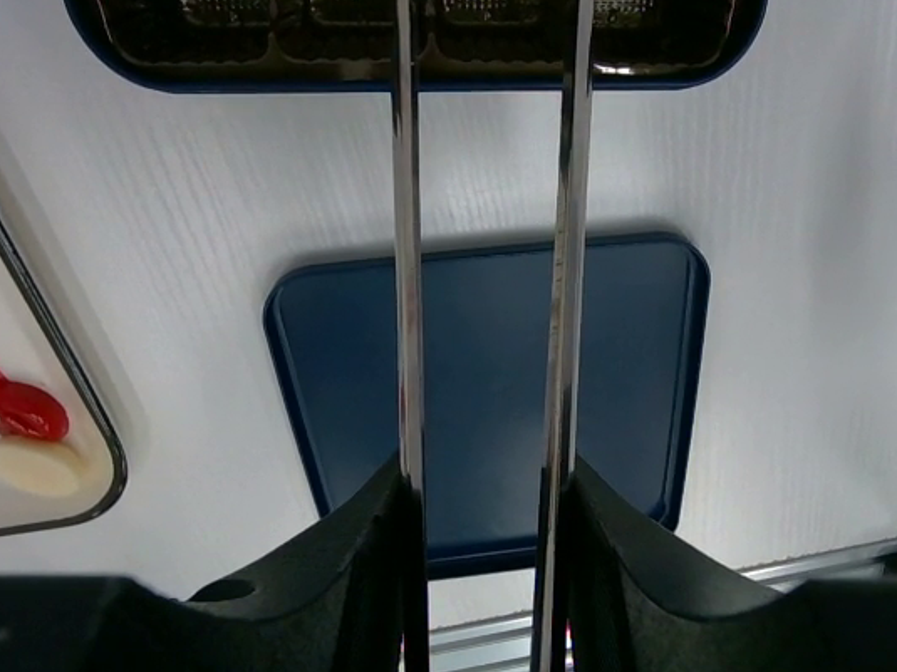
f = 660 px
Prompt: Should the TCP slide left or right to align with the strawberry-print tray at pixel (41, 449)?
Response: left

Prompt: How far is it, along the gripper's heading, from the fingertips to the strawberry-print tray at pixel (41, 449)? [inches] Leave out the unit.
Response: 3.1

